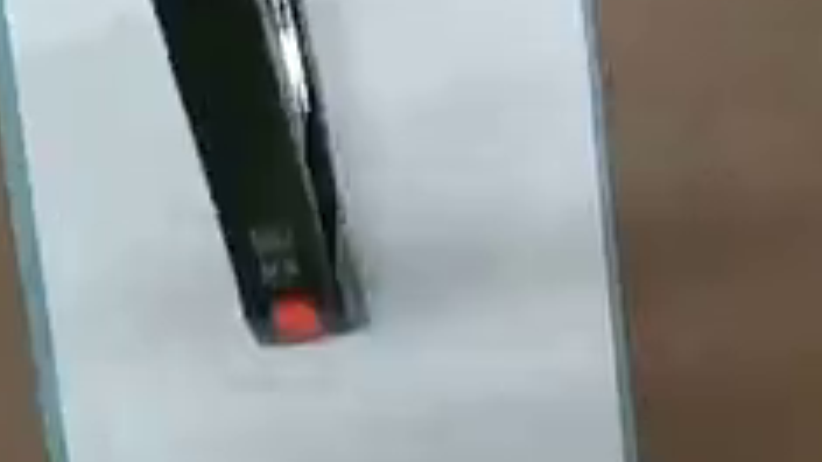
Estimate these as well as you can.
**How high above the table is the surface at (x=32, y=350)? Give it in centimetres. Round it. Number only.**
0

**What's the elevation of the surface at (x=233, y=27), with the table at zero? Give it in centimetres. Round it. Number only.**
6

